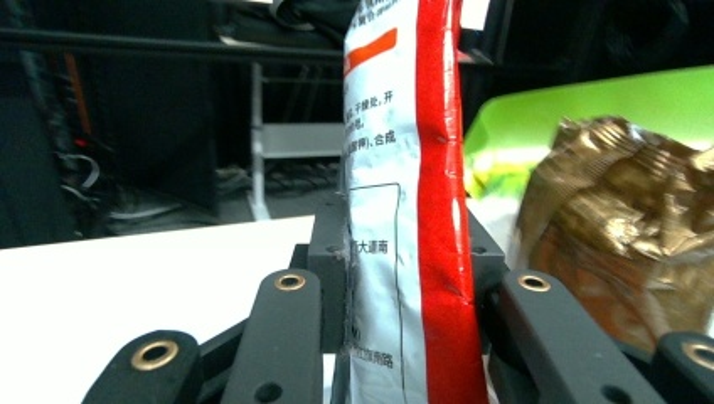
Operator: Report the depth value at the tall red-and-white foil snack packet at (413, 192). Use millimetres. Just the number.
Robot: 77
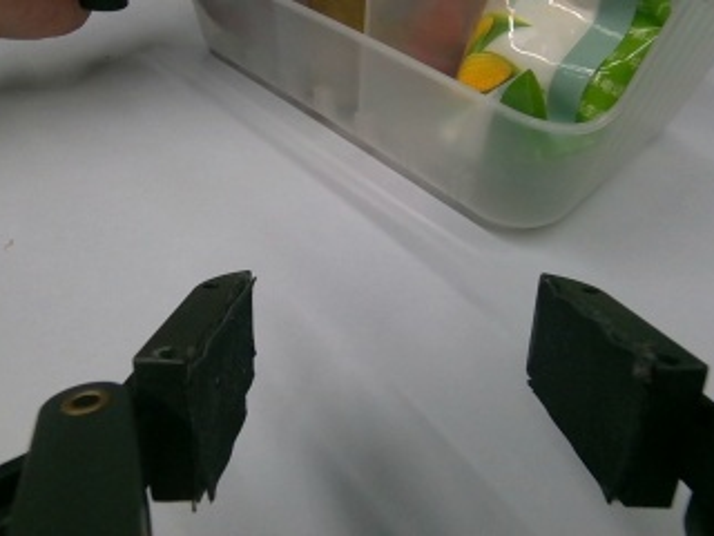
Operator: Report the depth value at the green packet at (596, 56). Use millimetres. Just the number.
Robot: 137
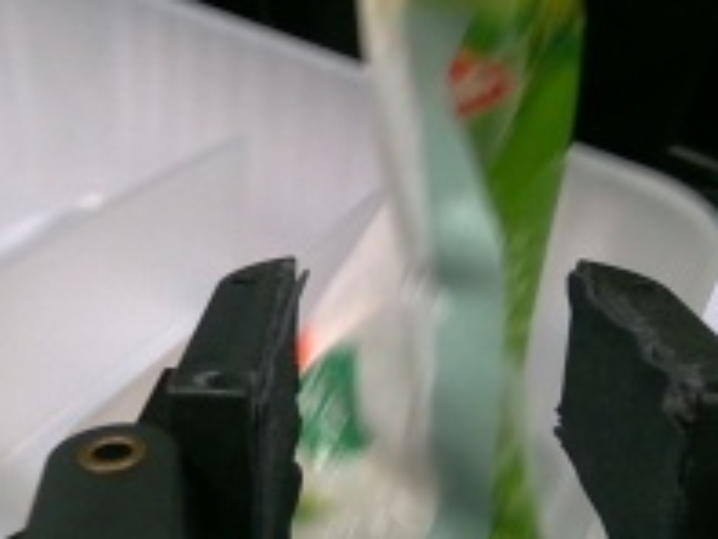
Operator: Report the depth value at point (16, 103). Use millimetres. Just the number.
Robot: 273
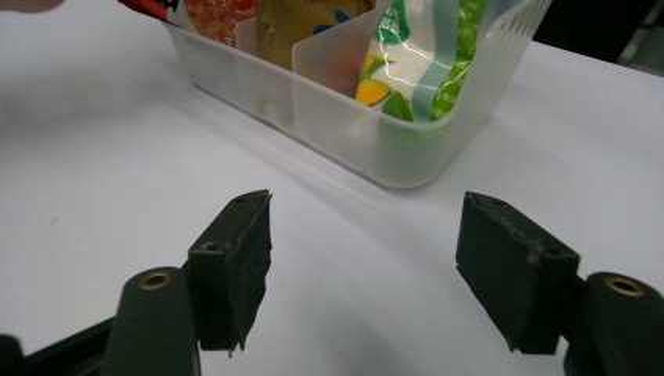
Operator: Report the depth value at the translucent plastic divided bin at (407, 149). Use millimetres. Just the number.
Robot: 161
